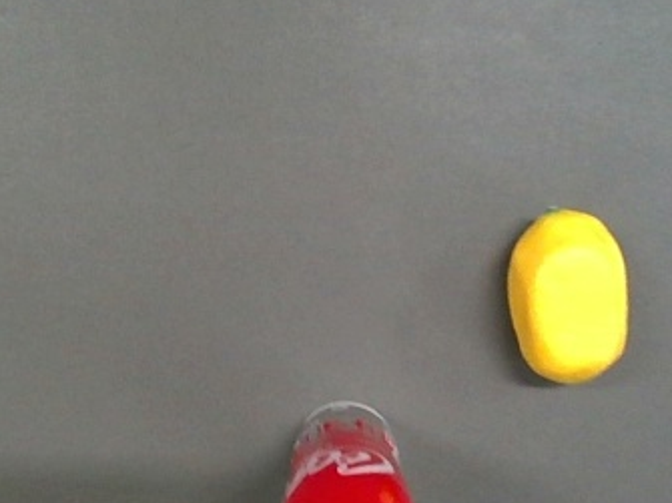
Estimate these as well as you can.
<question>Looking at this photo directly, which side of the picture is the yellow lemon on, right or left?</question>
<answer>Right.</answer>
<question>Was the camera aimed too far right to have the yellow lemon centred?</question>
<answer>No.</answer>
